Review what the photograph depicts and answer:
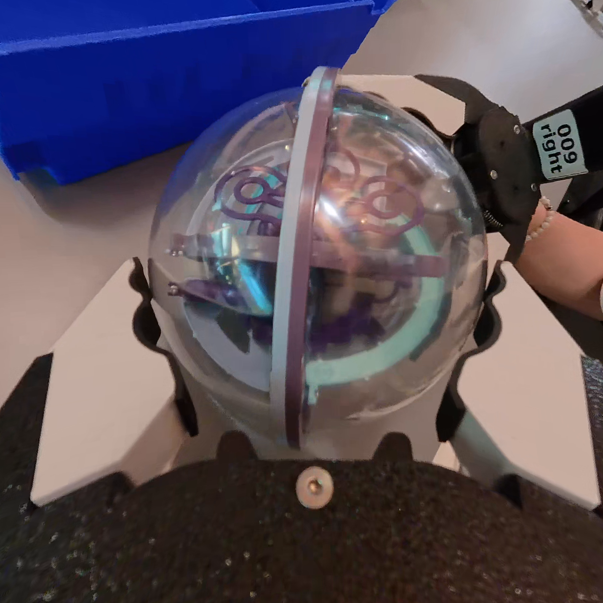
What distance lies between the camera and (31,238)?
187 mm

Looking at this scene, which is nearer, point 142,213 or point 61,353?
point 61,353

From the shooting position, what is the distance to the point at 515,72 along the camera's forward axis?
0.542 meters

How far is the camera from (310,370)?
9.6 cm

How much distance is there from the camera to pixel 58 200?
7.77 inches

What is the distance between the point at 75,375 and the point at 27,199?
0.179m

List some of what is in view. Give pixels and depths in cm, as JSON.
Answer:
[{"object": "maze ball", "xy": [367, 227], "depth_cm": 9.1}, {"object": "table", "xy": [30, 247], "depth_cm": 18.6}, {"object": "blue plastic bin", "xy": [149, 30], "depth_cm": 13.4}]

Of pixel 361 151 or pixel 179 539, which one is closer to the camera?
pixel 179 539

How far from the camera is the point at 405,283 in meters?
0.095

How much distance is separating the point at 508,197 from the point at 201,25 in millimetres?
202

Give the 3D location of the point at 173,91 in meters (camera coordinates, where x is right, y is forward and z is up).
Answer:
(-0.076, 0.179, 0.127)

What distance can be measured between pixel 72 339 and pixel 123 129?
0.509 feet

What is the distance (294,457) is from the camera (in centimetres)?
21.0

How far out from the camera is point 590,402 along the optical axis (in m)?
0.066

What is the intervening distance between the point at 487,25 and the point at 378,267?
2.631 feet

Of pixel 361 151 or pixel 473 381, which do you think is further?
pixel 361 151

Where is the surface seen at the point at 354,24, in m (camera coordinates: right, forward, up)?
(0.043, 0.227, 0.224)

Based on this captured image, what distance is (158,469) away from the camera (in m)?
0.069
